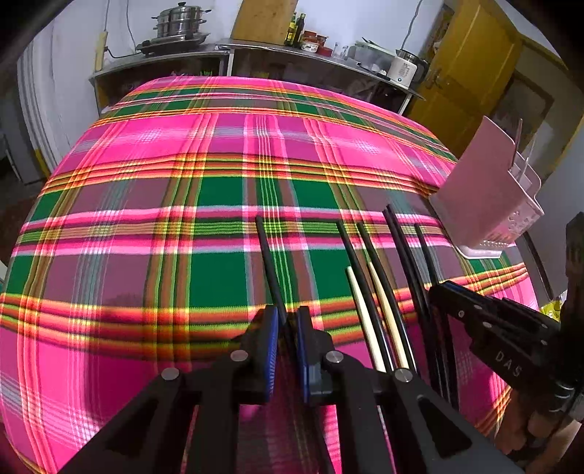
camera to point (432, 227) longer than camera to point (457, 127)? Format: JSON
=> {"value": false}
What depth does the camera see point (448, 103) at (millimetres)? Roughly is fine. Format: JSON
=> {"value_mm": 999}
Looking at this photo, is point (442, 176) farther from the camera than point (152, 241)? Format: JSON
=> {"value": true}
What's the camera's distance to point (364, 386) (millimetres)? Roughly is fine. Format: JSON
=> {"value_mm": 62}
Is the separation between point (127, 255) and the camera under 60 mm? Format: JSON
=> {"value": false}
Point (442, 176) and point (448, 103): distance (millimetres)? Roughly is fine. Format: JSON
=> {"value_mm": 1443}
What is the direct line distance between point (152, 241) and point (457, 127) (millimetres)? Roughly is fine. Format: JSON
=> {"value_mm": 2032}
